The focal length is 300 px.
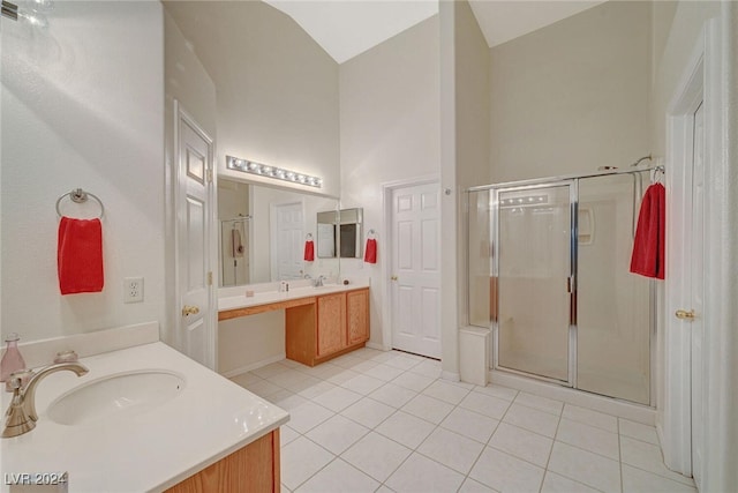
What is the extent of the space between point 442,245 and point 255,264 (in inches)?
77.4

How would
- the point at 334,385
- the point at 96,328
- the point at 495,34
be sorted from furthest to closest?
the point at 495,34 → the point at 334,385 → the point at 96,328

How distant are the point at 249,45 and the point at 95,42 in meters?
1.99

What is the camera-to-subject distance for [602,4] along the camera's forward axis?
2889 mm

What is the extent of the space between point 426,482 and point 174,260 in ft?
6.15

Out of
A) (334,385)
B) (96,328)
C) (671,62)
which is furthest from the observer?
(334,385)

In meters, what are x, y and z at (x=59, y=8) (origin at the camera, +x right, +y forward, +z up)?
(-1.31, 1.27, 1.01)

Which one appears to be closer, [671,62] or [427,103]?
[671,62]

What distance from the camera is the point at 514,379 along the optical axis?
272 cm

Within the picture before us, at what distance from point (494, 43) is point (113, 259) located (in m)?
4.19

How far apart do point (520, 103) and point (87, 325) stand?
13.5ft

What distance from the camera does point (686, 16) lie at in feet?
4.74

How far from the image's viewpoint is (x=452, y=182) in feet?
9.37

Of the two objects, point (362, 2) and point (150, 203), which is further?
point (362, 2)

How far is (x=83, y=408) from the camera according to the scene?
1084 millimetres

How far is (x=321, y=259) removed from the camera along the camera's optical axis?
3951 millimetres

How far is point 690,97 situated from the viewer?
1.50 m

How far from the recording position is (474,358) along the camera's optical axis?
2.82 metres

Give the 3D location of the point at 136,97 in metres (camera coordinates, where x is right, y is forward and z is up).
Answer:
(-1.14, 1.47, 0.73)

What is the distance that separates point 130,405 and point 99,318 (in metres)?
0.48

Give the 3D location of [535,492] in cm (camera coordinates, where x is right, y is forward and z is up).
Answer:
(88, 158, -130)

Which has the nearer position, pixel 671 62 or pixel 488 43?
pixel 671 62

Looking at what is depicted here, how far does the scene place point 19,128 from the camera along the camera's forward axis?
1180 millimetres
